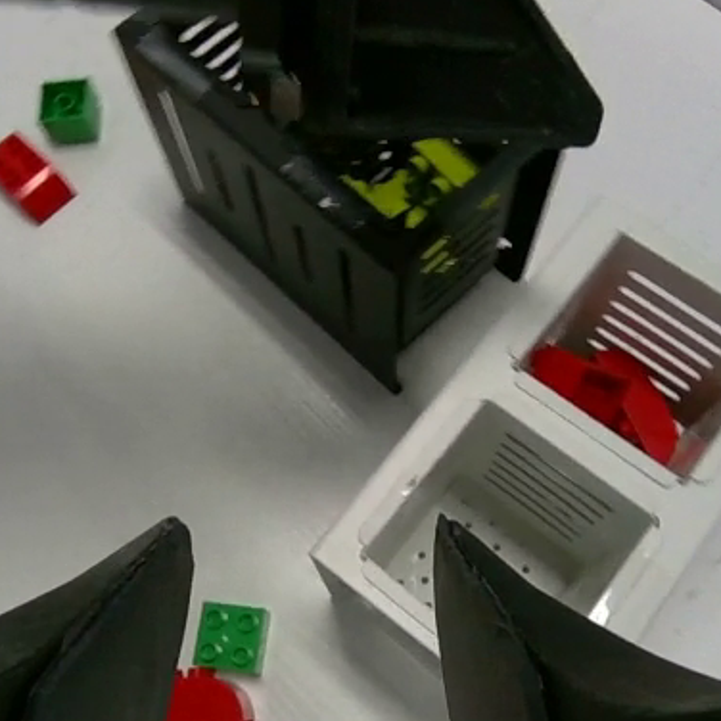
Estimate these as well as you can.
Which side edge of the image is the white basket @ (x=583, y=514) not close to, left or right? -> left
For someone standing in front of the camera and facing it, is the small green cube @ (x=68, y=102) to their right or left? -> right
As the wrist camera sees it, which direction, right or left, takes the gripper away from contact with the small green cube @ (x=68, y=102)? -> right
